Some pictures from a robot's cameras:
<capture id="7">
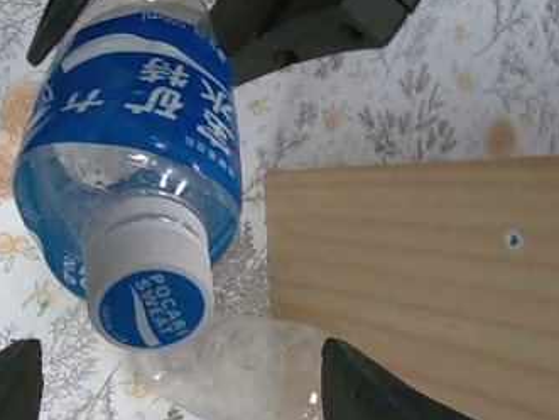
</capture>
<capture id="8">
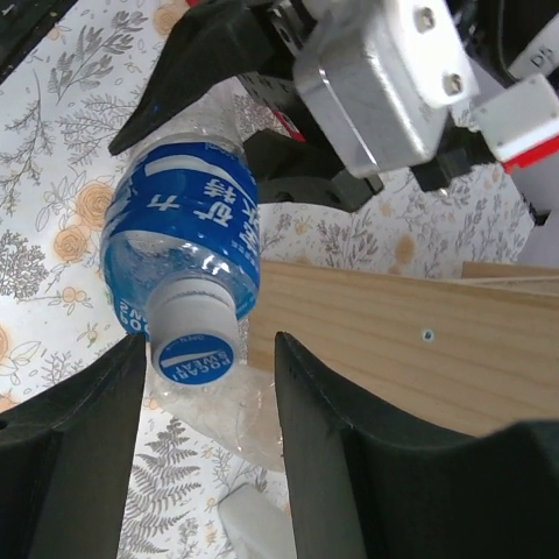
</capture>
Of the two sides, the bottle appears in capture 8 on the left.
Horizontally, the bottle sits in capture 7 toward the left.
